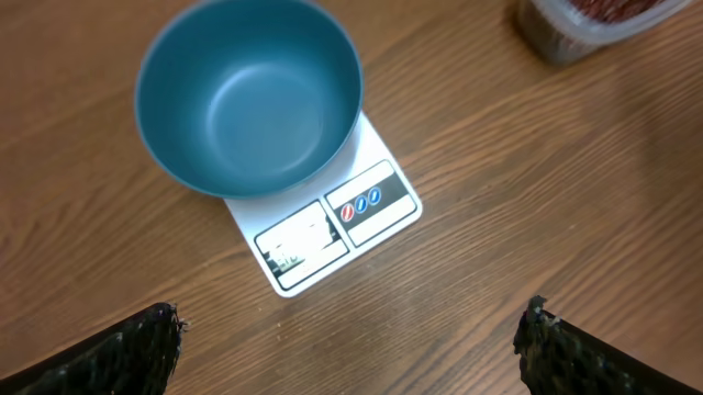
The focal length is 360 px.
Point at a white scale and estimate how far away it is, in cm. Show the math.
Pixel: (311, 226)
Edges: (254, 252), (397, 162)
Apparent span = sqrt((397 - 254)**2 + (252 - 162)**2) = 169 px
True span ~ 15.2 cm
Depth = focal length * true span / apparent span = 360 * 15.2 / 169 = 32.4 cm
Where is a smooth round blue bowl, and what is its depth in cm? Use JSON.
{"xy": [247, 102], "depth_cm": 32.9}
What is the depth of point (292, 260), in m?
0.315
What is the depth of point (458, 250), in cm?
33.2
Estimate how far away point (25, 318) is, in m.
0.324
